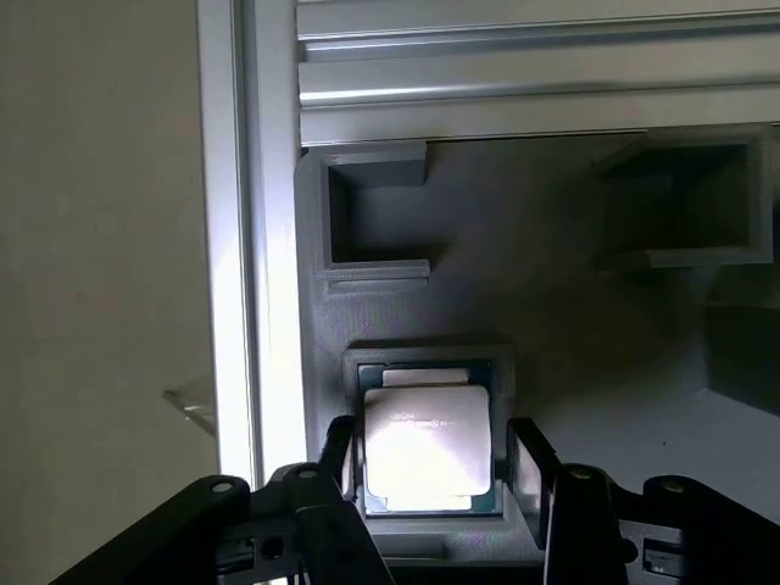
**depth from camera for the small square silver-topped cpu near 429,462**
Approximately 6.2 in

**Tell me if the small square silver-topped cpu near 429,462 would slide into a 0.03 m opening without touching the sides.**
No

